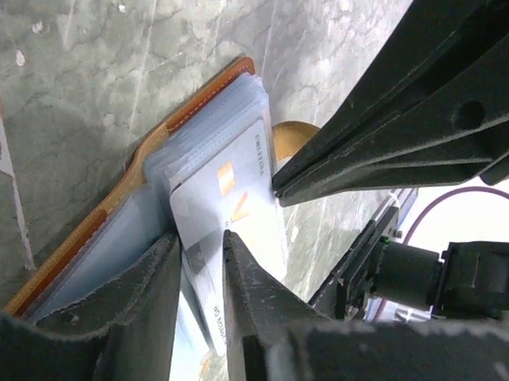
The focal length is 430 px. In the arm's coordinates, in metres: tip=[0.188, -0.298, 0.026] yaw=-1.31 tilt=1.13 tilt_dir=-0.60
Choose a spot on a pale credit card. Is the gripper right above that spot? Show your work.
Pale credit card: pixel (223, 200)
Where the gripper would land: (200, 237)
Offset right in the image: about 0.011 m
Offset up in the image: about 0.011 m
Image right, in the arm's axes = (cos(yaw), sin(yaw)) = (cos(-1.31), sin(-1.31)) = (0.258, -0.966)
Image up, in the arm's axes = (-sin(yaw), cos(yaw)) = (0.966, 0.258)
Move = offset right * image right + offset up * image up = 0.011 * (0.258, -0.966) + 0.011 * (0.966, 0.258) = (0.013, -0.008) m
Target = tip + move = (0.188, -0.298) + (0.013, -0.008) = (0.201, -0.306) m
Length of the move = sqrt(0.013^2 + (-0.008)^2) = 0.015 m
Lined up (within 0.02 m)? 0.015 < 0.02, so yes
